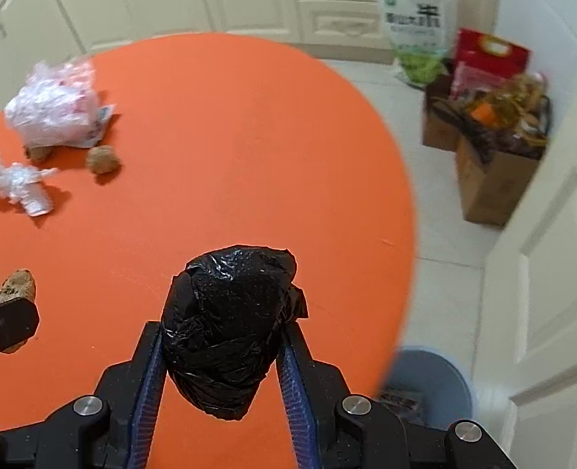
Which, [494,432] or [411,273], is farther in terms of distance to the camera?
[494,432]

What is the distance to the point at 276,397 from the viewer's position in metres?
0.196

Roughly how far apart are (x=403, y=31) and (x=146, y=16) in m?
1.245

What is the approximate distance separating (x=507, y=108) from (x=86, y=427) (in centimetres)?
113.6

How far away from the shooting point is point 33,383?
0.676 feet

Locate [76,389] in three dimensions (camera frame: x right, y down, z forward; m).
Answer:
(-0.133, 0.101, 0.203)

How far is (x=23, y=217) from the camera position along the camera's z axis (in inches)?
11.64

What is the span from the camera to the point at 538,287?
628mm

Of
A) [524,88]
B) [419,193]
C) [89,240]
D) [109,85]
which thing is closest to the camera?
[89,240]

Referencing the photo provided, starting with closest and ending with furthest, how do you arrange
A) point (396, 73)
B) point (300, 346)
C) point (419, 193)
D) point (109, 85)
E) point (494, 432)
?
point (300, 346) → point (109, 85) → point (494, 432) → point (419, 193) → point (396, 73)

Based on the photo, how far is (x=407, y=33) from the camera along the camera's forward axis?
1315 millimetres

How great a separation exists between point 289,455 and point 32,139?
35.4cm

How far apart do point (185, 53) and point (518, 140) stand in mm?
875

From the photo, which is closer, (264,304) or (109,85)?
(264,304)

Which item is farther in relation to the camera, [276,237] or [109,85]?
[109,85]

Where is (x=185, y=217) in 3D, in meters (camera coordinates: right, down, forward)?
(-0.076, -0.013, 0.274)

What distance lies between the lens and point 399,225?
25.4cm

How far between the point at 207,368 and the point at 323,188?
0.639 feet

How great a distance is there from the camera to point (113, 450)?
6.2 centimetres

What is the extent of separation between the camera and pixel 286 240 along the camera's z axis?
25.5 cm

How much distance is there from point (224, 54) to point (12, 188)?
276mm

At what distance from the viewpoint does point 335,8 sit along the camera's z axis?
1411mm

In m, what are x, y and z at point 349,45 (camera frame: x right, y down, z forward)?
(0.301, -0.831, 1.544)
